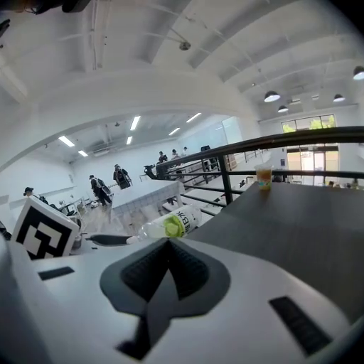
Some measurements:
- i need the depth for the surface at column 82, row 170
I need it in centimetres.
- Estimated at 431.4 centimetres.
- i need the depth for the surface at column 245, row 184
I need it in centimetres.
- Estimated at 404.1 centimetres.
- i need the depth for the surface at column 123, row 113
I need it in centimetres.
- Estimated at 165.0 centimetres.
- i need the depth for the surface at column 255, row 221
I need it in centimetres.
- Estimated at 32.4 centimetres.
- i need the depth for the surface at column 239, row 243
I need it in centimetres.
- Estimated at 26.5 centimetres.
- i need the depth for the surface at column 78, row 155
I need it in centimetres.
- Estimated at 415.7 centimetres.
